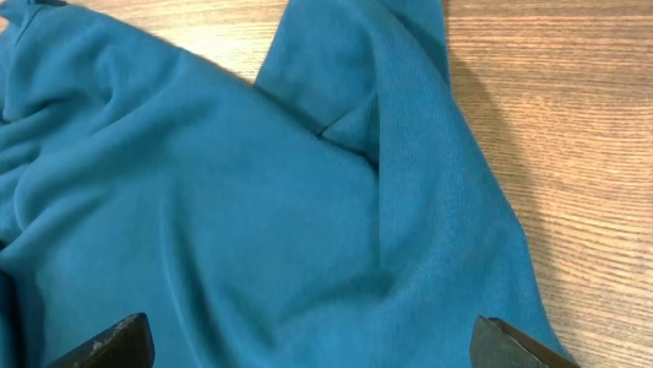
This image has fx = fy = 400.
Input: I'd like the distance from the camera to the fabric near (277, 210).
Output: Approximately 28 centimeters.
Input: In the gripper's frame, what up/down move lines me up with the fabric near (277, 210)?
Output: You'd move 6 centimeters down.
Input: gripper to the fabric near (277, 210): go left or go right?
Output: Left, no doubt.
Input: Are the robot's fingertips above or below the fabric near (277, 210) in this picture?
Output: In the picture, the robot's fingertips are below the fabric near (277, 210).
